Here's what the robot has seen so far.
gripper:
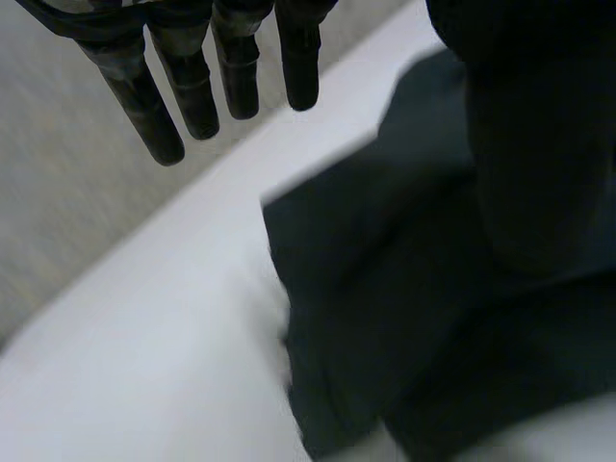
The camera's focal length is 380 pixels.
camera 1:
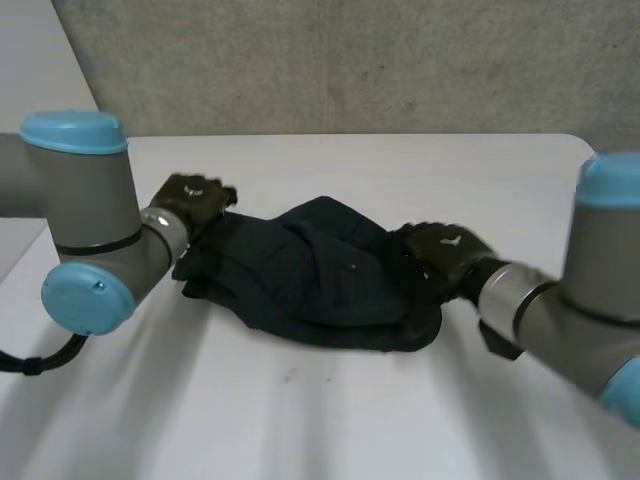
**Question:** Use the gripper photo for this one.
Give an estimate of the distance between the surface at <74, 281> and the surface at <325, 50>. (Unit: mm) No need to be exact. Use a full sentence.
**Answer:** The actual distance between the surface at <74, 281> and the surface at <325, 50> is close to 555mm.

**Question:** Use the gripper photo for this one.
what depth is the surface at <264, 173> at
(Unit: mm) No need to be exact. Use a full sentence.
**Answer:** From the lens, the surface at <264, 173> is about 510mm away.

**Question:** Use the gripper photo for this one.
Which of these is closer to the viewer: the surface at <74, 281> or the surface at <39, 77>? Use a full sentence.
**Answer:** Of the surface at <74, 281> and the surface at <39, 77>, the camera is closer to the surface at <39, 77>.

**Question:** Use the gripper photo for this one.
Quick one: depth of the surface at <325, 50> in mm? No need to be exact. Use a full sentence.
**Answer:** The distance from the camera to the surface at <325, 50> is 646mm.

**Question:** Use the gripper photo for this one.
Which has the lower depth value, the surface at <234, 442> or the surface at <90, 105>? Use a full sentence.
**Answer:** In the depth comparison of the surface at <234, 442> and the surface at <90, 105>, the closer one is the surface at <234, 442>.

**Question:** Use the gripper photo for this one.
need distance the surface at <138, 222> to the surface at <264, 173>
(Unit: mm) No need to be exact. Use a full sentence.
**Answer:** The 3D distance between the surface at <138, 222> and the surface at <264, 173> comes to 234mm.

